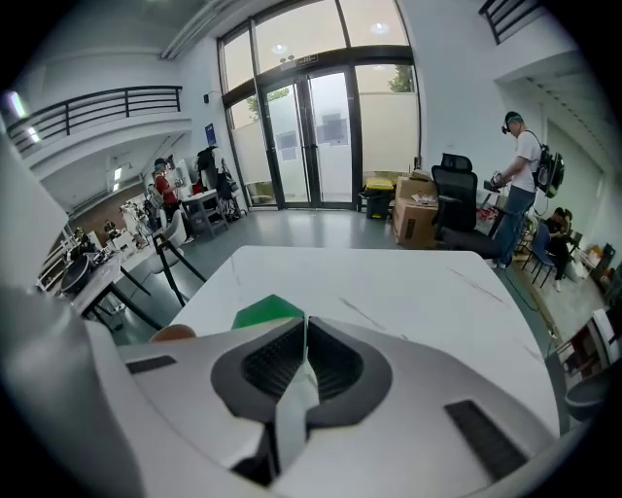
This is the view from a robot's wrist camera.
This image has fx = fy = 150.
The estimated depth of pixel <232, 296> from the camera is 0.28m.
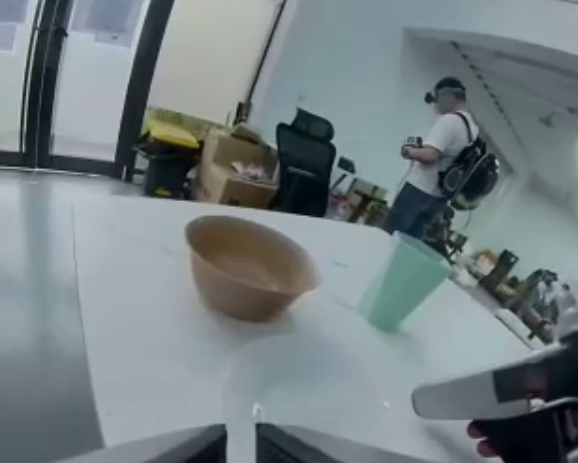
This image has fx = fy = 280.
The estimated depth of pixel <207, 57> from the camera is 2.31m.
